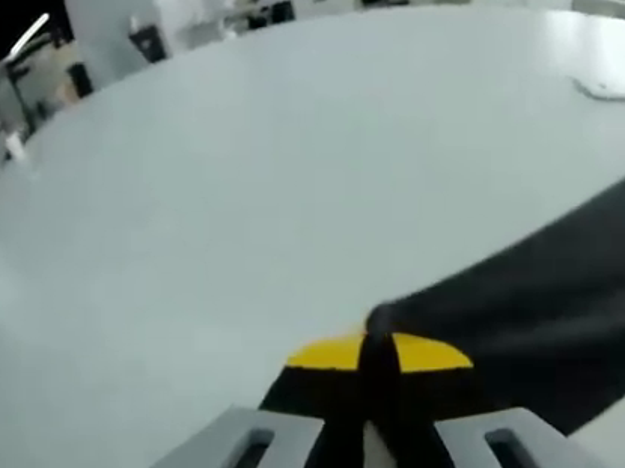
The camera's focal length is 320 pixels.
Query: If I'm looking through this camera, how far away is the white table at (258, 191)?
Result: 22.1 centimeters.
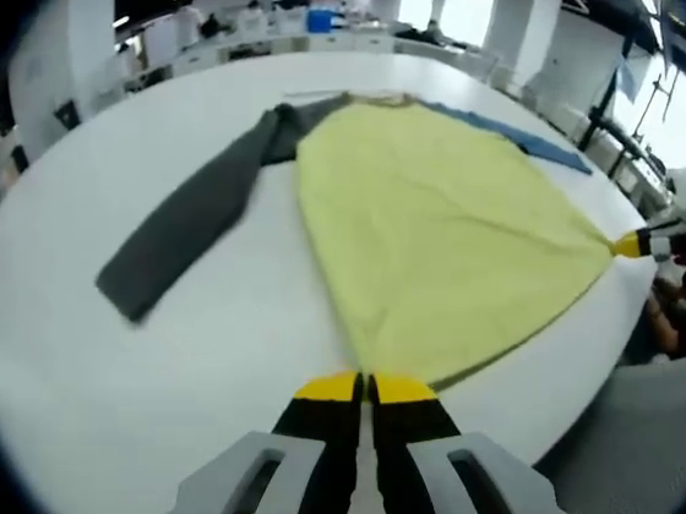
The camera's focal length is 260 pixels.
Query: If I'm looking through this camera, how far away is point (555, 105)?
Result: 269.3 centimeters.
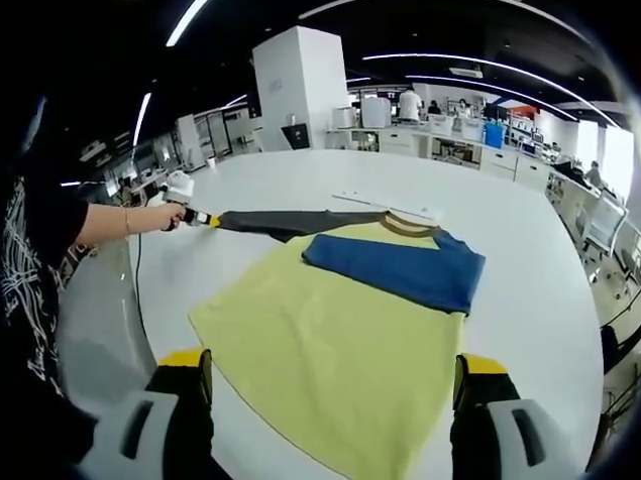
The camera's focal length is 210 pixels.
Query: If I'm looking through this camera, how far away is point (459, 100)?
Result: 371.9 centimeters.
